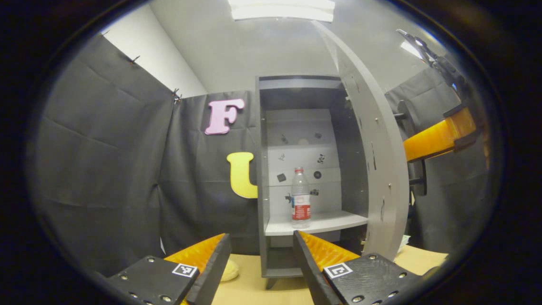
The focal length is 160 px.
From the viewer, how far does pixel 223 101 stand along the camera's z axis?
1.16 metres

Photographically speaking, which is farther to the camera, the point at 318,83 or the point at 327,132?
the point at 327,132

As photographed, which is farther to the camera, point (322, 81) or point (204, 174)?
point (204, 174)

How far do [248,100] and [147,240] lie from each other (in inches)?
56.08

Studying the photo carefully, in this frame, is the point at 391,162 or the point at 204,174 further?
the point at 204,174

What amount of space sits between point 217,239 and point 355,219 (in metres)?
0.52

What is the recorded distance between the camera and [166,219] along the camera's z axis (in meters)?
0.79

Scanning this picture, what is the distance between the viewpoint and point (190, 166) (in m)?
0.95

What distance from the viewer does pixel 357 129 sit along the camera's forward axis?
0.52m

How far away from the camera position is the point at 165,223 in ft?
2.56

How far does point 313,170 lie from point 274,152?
0.23 metres

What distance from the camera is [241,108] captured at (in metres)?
1.14

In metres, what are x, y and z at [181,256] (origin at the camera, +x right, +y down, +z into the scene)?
(-0.070, 0.094, 0.077)

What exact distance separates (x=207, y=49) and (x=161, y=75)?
878 mm

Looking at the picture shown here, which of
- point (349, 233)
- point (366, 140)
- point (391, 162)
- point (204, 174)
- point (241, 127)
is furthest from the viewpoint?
point (241, 127)

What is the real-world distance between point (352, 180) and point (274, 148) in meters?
0.43

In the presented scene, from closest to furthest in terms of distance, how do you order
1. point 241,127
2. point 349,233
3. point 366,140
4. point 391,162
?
point 391,162 → point 366,140 → point 349,233 → point 241,127

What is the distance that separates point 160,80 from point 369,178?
206.5cm

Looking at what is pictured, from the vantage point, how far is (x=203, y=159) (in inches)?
38.43

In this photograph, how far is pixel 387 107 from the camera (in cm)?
32.1

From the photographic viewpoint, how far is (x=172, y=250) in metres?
0.71

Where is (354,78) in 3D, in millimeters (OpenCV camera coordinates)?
(308, -306, 435)

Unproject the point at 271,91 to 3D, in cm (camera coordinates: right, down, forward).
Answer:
(0.7, -30.5, 62.4)
